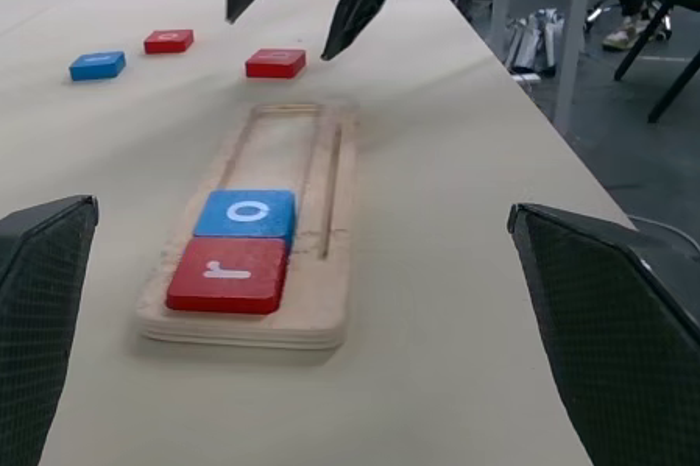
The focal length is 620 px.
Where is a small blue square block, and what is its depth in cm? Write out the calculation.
Pixel: (98, 66)
Edge pixels: (70, 68), (124, 64)
Size in the image = sqrt((124 - 70)^2 + (68 - 64)^2) = 54 px
True size ≈ 3.5 cm
Distance from the camera = focal length * true size / size in the image = 620 * 3.5 / 54 = 40.2 cm
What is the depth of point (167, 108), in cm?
34.1
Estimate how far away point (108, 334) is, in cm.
18.0
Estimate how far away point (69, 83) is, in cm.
40.3
